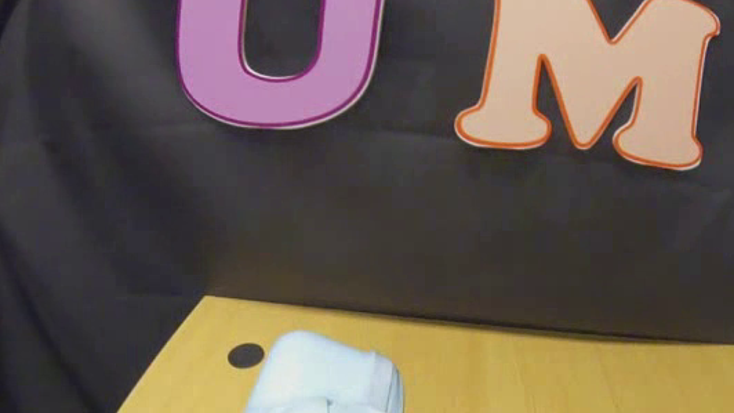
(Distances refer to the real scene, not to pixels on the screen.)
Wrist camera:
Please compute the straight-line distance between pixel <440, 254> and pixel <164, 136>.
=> about 0.43 meters
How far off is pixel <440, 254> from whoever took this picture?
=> about 0.61 meters
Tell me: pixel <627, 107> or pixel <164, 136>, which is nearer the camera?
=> pixel <627, 107>
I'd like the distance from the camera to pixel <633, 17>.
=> about 0.42 meters
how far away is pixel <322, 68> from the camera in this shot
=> about 0.51 meters
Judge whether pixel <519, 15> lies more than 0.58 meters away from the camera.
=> no
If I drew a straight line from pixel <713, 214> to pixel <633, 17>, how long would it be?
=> about 0.35 meters
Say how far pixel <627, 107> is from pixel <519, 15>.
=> about 0.18 meters
